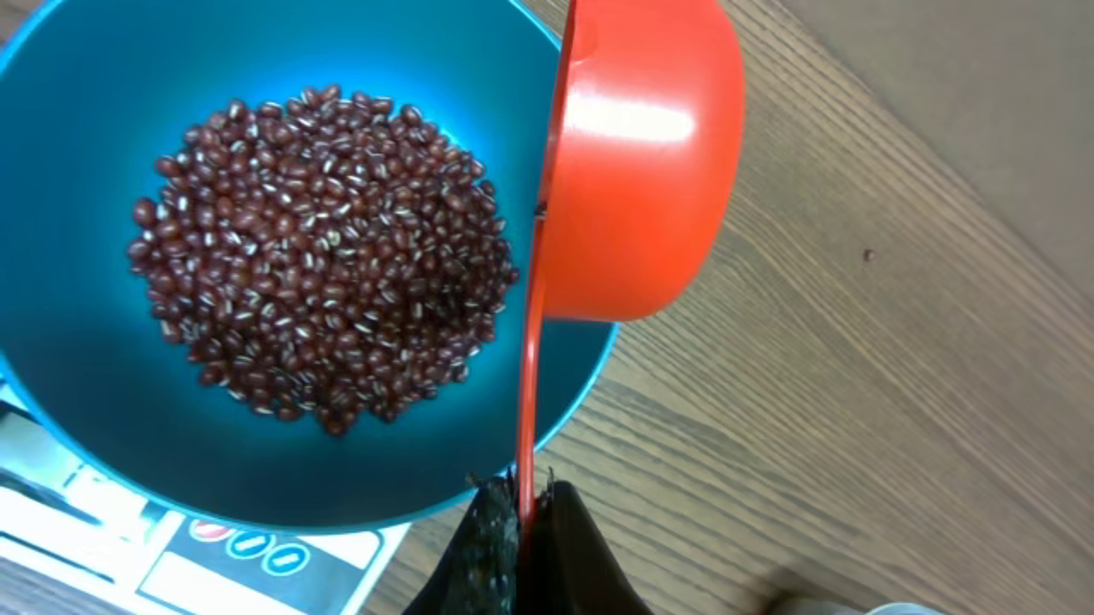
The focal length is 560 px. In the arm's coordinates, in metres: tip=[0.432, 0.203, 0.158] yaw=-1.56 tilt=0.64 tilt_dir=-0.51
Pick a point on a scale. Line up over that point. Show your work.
Scale: at (161, 562)
Spot straight below the gripper: (448, 444)
Offset right in the image ≈ -0.092 m
Offset up in the image ≈ -0.046 m
Image right, in the arm's axes = (cos(yaw), sin(yaw)) = (cos(-1.56), sin(-1.56)) = (0.011, -1.000)
Image up, in the arm's axes = (-sin(yaw), cos(yaw)) = (1.000, 0.011)
Move = offset right · image right + offset up · image up = -0.092 · (0.011, -1.000) + (-0.046) · (1.000, 0.011) = (-0.047, 0.091) m
New position = tip + move = (0.432, 0.203) + (-0.047, 0.091) = (0.385, 0.294) m
Length of the move = √((-0.047)² + 0.091²) = 0.102 m
Lined up already (within 0.02 m)? 0.102 ≥ 0.02, so no
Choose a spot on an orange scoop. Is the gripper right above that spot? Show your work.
Orange scoop: at (646, 122)
Spot straight below the gripper: (448, 444)
Offset right in the image ≈ 0.011 m
Offset up in the image ≈ 0.063 m
Image right, in the arm's axes = (cos(yaw), sin(yaw)) = (cos(-1.56), sin(-1.56)) = (0.011, -1.000)
Image up, in the arm's axes = (-sin(yaw), cos(yaw)) = (1.000, 0.011)
Move = offset right · image right + offset up · image up = 0.011 · (0.011, -1.000) + 0.063 · (1.000, 0.011) = (0.063, -0.010) m
New position = tip + move = (0.432, 0.203) + (0.063, -0.010) = (0.495, 0.193) m
Length of the move = √(0.063² + (-0.010)²) = 0.064 m
Lined up (within 0.02 m)? 0.064 ≥ 0.02, so no
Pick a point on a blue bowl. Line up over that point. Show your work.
Blue bowl: at (120, 67)
Spot straight below the gripper: (448, 444)
Offset right in the image ≈ -0.096 m
Offset up in the image ≈ 0.107 m
Image right, in the arm's axes = (cos(yaw), sin(yaw)) = (cos(-1.56), sin(-1.56)) = (0.011, -1.000)
Image up, in the arm's axes = (-sin(yaw), cos(yaw)) = (1.000, 0.011)
Move = offset right · image right + offset up · image up = -0.096 · (0.011, -1.000) + 0.107 · (1.000, 0.011) = (0.106, 0.097) m
New position = tip + move = (0.432, 0.203) + (0.106, 0.097) = (0.538, 0.300) m
Length of the move = √(0.106² + 0.097²) = 0.144 m
Lined up already (within 0.02 m)? 0.144 ≥ 0.02, so no
